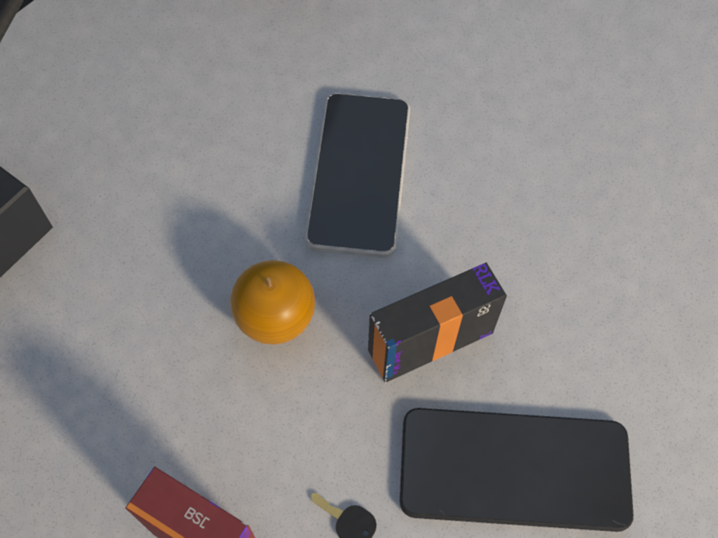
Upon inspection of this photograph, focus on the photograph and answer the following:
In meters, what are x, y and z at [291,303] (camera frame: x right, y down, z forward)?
(-0.046, 0.024, 0.619)

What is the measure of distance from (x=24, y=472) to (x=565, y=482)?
365 millimetres

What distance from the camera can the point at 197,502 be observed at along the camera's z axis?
1.711 ft

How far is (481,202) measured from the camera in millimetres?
714

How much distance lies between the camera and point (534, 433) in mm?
623

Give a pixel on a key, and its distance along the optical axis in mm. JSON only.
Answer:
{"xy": [349, 519], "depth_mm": 601}

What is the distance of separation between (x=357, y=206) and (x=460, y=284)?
0.13 meters

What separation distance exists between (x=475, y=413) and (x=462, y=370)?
0.119 ft

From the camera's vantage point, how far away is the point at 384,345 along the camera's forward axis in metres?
0.59

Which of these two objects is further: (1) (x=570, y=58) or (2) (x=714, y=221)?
(1) (x=570, y=58)

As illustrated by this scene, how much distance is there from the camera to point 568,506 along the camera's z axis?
60.1cm

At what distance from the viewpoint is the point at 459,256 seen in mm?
693

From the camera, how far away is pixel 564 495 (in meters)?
0.60

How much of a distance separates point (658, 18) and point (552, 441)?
1.328 ft

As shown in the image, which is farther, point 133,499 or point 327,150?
point 327,150

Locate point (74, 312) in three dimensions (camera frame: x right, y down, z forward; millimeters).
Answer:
(-209, 32, 669)

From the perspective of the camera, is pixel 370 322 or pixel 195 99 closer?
pixel 370 322

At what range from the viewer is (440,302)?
0.60 m
